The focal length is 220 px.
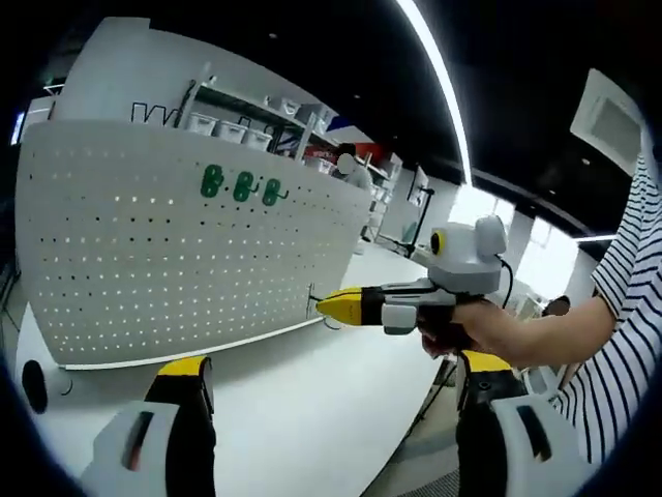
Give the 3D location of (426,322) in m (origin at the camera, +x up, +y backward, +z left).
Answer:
(-0.062, -0.184, -0.087)

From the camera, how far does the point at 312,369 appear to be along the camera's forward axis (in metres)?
0.420

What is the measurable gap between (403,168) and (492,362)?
242.45 inches

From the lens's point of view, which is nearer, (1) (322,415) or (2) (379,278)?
(1) (322,415)

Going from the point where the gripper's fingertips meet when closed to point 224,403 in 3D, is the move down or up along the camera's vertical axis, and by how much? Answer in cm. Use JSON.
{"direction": "down", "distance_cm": 19.0}

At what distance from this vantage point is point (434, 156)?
4237 mm

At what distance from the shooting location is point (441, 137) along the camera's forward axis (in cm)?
324.4

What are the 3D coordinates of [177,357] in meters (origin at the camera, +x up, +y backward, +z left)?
(-0.189, -0.297, 0.287)

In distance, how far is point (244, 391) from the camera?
0.304 m

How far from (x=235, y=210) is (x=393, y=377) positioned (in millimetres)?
489

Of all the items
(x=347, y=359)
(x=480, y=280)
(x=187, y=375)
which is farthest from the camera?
(x=347, y=359)

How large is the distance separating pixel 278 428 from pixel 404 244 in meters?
2.071

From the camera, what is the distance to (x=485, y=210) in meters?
4.419

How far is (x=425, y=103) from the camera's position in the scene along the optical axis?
2390 millimetres

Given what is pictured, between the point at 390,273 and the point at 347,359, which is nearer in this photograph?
the point at 347,359

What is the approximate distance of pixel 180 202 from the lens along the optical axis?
0.225m

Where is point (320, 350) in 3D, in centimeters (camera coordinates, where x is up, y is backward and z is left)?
(-22.6, -48.7, 3.0)

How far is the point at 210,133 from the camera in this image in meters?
1.629

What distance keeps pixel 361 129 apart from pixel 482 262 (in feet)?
15.652

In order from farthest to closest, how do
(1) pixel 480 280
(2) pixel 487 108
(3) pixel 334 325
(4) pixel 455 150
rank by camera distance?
(4) pixel 455 150, (2) pixel 487 108, (3) pixel 334 325, (1) pixel 480 280

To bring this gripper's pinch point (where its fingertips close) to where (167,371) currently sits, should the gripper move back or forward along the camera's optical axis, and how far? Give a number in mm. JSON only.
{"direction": "back", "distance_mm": 53}

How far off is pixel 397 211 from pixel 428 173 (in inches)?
58.86

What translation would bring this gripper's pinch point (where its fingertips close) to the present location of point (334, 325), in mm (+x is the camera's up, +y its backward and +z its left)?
(-150, -482, -7)

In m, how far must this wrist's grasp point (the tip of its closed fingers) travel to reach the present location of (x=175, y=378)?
0.089

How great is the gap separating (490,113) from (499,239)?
3246 mm

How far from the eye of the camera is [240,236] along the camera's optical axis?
31.8 cm

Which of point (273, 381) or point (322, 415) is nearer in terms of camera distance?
point (322, 415)
